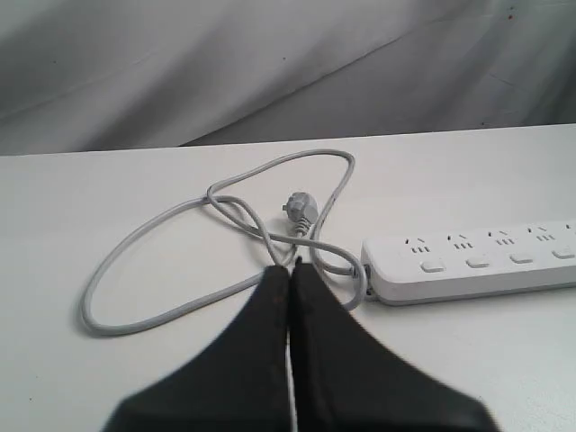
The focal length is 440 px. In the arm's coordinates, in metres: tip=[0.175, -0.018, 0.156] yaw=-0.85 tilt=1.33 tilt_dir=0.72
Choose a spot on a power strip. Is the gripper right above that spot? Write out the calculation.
Power strip: at (472, 265)
Where the gripper would land: below the picture
Gap right in the picture: about 0.159 m
Gap up in the picture: about 0.198 m
Picture right, in the arm's axes = (cos(yaw), sin(yaw)) = (cos(-0.85), sin(-0.85)) = (0.660, -0.751)
Picture up, in the arm's axes = (-sin(yaw), cos(yaw)) = (0.751, 0.660)
Move = gap right * picture right + gap up * picture up = 0.159 * (0.660, -0.751) + 0.198 * (0.751, 0.660) = (0.254, 0.011) m
Goal = tip + move = (0.175, -0.018) + (0.254, 0.011) = (0.429, -0.007) m
Length of the move = sqrt(0.254^2 + 0.011^2) = 0.254 m
Lined up (within 0.02 m)? 0.254 >= 0.02, so no
